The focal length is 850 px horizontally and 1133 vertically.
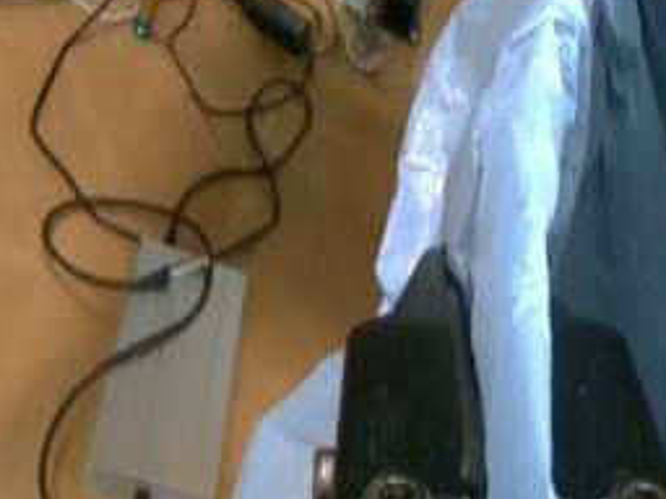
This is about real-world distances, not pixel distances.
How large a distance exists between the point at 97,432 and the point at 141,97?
17.37 inches

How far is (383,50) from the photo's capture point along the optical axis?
1.374m

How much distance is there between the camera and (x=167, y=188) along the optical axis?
3.727 feet

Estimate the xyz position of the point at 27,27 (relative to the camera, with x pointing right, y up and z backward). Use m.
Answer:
(-0.416, 0.228, -1.200)

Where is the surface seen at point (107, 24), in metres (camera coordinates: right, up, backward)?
(-0.322, 0.244, -1.258)

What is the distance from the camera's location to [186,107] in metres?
1.224

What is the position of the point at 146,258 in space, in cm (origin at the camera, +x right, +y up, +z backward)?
(-21.5, -0.8, -100.7)

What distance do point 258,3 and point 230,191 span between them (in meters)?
0.316

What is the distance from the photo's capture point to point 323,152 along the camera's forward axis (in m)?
1.275

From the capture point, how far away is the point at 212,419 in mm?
932

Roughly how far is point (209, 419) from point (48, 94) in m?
0.436

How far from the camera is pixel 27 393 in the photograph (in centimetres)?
92.1

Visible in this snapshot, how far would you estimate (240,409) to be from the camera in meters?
0.995

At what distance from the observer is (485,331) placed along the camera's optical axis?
11.2 centimetres

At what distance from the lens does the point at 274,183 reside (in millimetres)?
1204
